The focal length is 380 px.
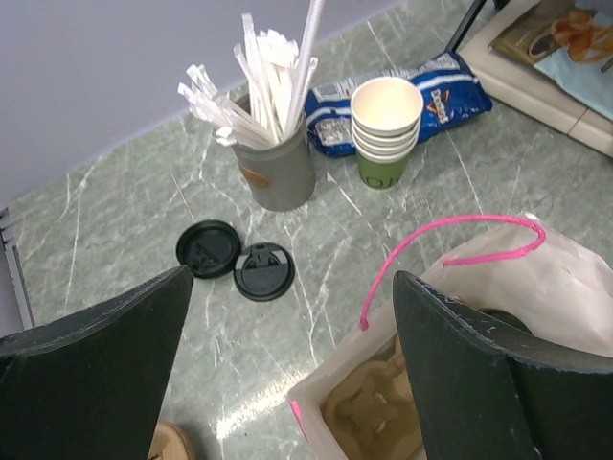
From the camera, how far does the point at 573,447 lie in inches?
2.13

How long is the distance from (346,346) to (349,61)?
24.99 inches

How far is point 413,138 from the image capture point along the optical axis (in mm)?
478

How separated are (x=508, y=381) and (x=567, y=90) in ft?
2.280

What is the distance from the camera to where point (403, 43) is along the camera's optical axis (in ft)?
2.417

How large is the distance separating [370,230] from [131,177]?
426 millimetres

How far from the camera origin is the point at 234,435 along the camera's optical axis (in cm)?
46.3

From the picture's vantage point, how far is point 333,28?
2.498 feet

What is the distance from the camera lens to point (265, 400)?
1.566 ft

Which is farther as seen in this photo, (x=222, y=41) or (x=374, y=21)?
(x=374, y=21)

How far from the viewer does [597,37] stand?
23.78 inches

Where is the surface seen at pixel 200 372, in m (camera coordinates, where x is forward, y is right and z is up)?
(0.501, -0.140, -0.188)

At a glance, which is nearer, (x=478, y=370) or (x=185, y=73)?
(x=478, y=370)

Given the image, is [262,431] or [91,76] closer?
[262,431]

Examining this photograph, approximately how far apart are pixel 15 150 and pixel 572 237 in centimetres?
86.5

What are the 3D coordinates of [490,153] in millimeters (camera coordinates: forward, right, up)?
(603, 301, 127)

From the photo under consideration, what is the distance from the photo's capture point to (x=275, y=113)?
498 mm

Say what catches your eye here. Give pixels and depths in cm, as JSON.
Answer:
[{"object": "straw", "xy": [306, 65], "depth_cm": 43.0}, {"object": "brown cup carrier", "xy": [383, 412], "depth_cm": 42.8}]
